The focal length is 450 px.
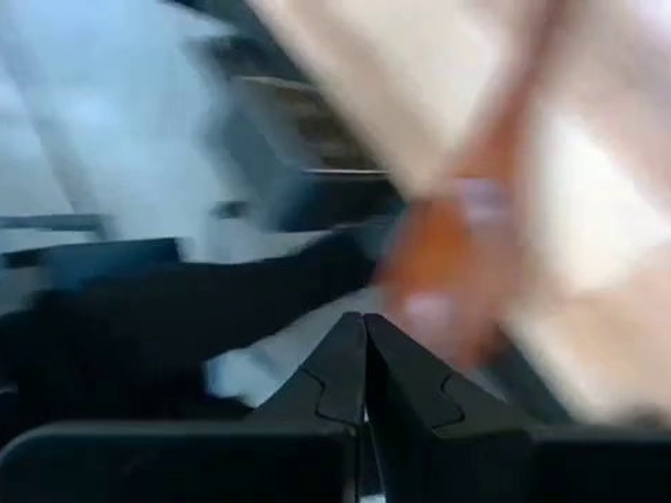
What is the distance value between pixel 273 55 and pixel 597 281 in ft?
0.505

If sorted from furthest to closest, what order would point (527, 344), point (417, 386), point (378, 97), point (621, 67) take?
point (378, 97) → point (527, 344) → point (621, 67) → point (417, 386)

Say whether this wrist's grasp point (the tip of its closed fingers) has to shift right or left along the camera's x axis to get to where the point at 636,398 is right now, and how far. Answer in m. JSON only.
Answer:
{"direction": "right", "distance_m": 0.078}

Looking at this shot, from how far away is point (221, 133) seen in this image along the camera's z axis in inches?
5.66

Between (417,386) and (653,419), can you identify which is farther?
(653,419)

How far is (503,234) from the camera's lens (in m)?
0.145

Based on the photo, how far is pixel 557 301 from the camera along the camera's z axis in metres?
0.140

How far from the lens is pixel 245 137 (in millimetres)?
137

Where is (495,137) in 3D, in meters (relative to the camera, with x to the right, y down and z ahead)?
(0.051, -0.036, 0.146)

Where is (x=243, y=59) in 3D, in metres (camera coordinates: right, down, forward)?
(-0.042, -0.087, 0.205)

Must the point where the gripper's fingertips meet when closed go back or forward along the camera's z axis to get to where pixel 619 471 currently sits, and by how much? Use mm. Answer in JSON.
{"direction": "back", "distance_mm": 74}

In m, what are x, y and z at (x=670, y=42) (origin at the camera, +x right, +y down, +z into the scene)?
(0.086, -0.053, 0.119)

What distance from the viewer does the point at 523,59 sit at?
0.139 meters

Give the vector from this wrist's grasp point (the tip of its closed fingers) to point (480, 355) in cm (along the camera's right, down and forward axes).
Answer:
(4.1, 1.5, 4.2)

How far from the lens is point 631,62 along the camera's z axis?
0.124 meters

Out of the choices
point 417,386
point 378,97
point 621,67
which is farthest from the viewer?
point 378,97

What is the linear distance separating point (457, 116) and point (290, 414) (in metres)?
0.123

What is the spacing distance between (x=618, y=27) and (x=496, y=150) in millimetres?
44

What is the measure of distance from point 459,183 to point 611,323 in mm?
61

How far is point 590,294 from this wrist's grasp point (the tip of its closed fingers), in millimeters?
72

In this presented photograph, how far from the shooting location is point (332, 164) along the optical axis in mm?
142

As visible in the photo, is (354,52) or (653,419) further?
(354,52)

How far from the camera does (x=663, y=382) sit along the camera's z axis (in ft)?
0.413

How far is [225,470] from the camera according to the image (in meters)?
0.034

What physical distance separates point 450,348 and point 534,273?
36mm

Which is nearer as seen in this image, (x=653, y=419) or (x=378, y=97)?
(x=653, y=419)

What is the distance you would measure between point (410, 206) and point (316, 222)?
4.1 centimetres
